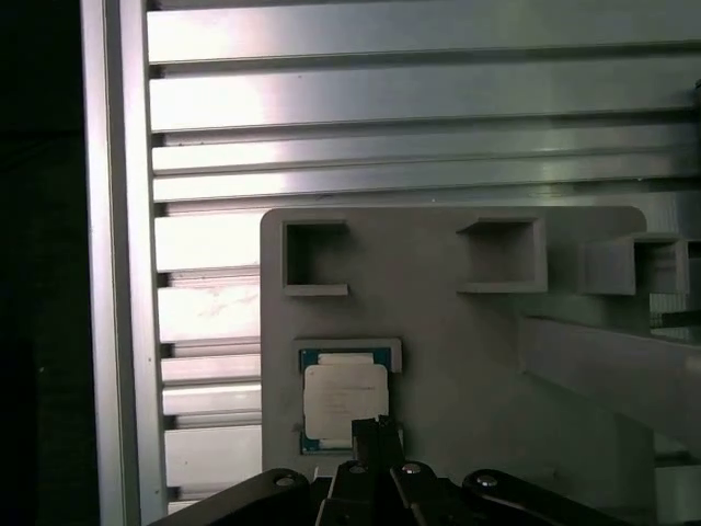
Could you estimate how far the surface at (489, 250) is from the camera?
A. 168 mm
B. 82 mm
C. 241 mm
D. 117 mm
C.
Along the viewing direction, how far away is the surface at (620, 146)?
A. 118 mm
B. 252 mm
B.
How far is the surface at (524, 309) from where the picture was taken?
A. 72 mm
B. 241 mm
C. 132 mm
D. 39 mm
B.
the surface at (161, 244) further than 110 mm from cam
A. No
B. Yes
B.
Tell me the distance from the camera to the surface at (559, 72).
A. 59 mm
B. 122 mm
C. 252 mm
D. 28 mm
C.
